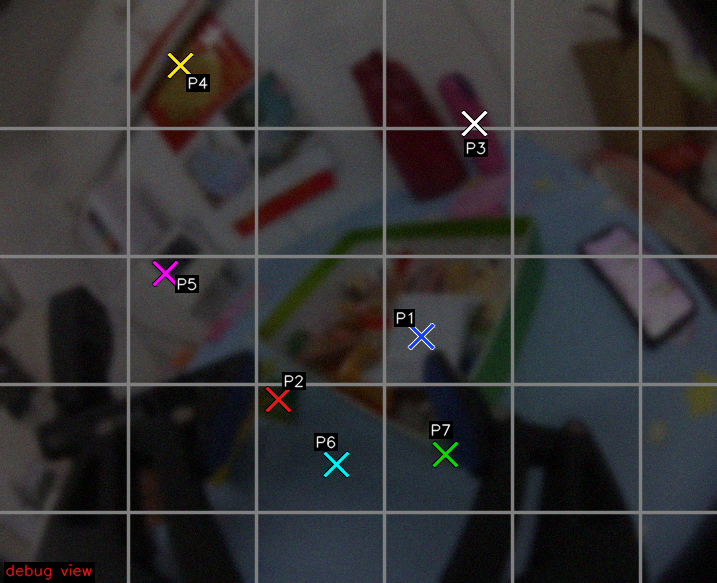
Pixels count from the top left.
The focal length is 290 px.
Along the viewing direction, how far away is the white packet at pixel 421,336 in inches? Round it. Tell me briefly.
It's 8 inches away.
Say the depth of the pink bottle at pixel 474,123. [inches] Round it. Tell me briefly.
About 16 inches from the camera.
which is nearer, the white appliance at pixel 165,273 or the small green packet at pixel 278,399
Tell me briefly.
The nearer one is the small green packet.
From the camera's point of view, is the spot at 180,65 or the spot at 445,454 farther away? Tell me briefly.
It would be the spot at 180,65.
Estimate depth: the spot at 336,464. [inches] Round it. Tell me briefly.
Close to 9 inches.
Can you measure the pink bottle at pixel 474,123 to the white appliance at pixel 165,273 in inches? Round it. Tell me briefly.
My estimate is 33 inches.
